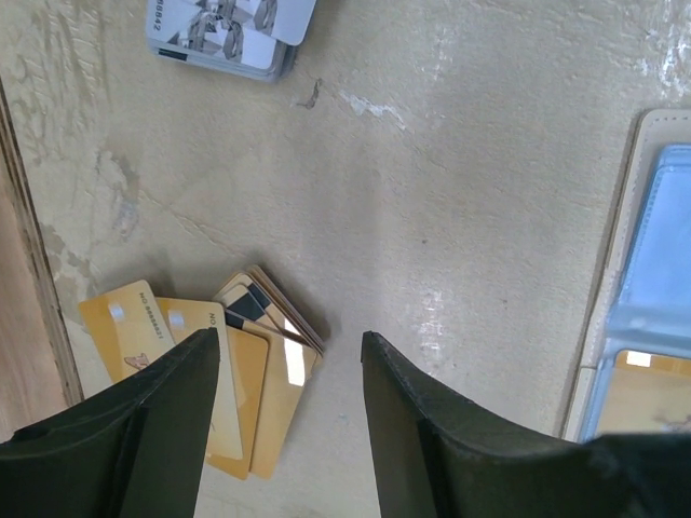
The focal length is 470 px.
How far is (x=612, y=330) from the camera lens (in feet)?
0.63

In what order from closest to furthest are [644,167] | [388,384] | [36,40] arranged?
[388,384] < [644,167] < [36,40]

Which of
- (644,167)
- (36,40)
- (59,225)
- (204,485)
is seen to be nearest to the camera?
(644,167)

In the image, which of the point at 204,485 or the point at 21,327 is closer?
the point at 21,327

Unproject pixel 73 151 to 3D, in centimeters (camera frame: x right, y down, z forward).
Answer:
(-13.8, -5.5, 22.5)

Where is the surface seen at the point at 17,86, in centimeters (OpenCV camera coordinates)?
(-16.5, -8.7, 22.1)

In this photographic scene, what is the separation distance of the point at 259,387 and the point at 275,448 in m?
0.04

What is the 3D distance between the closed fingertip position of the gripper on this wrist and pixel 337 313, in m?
0.07

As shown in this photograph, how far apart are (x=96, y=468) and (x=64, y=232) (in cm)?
22.3

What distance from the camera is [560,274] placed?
0.19 meters

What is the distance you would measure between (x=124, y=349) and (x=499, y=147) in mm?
202

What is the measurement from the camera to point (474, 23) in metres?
0.17

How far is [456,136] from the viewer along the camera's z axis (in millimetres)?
184

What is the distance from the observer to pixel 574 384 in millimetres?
204

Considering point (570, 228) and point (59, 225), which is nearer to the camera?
point (570, 228)

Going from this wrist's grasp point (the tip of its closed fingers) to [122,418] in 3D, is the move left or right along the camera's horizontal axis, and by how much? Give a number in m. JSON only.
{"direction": "left", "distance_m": 0.019}

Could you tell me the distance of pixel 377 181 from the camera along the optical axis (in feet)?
0.65

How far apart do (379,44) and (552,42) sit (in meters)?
0.06

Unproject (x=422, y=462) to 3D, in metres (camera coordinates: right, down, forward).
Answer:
(0.011, 0.029, 0.067)

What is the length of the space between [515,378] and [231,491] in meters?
0.18

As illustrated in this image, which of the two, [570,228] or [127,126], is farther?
[127,126]

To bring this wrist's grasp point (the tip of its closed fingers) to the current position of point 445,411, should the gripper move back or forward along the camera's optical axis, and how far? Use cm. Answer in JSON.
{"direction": "back", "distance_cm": 6.4}

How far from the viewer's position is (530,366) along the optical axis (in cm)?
20.7

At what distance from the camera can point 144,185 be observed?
0.22 meters

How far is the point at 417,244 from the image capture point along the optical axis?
0.20 m

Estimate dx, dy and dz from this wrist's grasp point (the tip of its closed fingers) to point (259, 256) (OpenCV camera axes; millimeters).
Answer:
(-23, -27, 73)

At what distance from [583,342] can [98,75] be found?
24.7 cm
